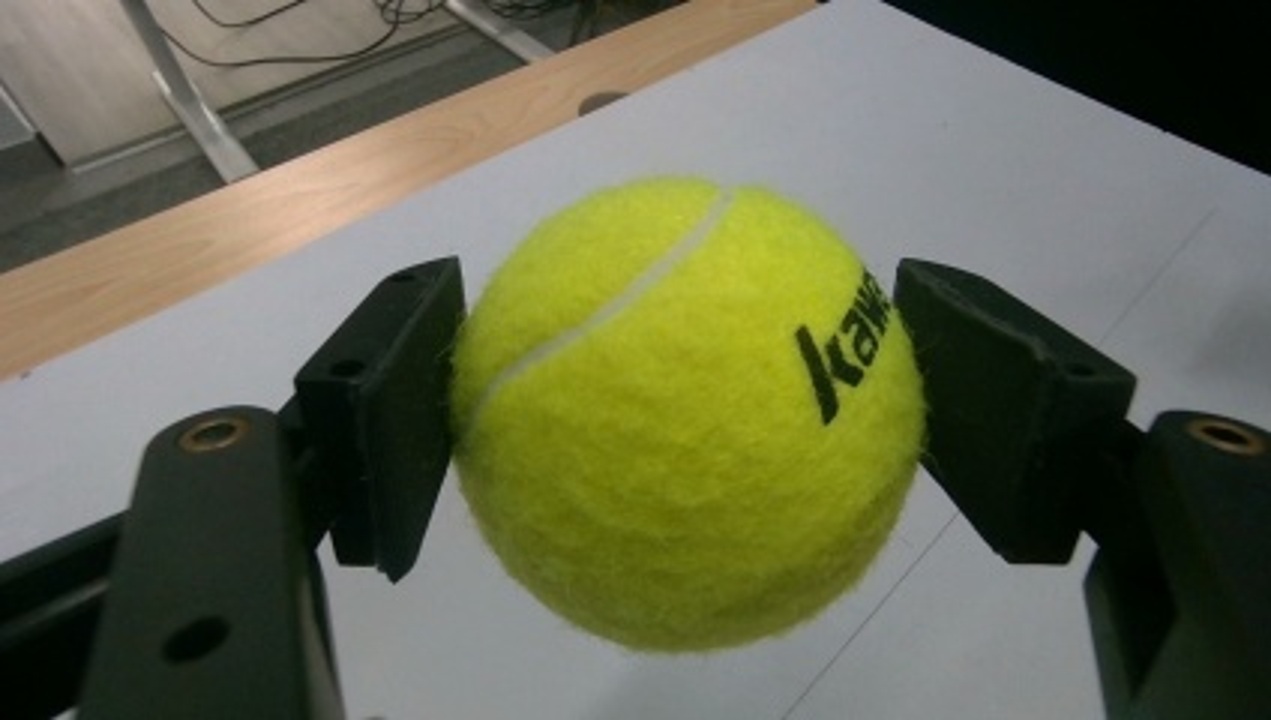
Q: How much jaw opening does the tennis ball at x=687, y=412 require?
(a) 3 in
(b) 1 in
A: (a) 3 in
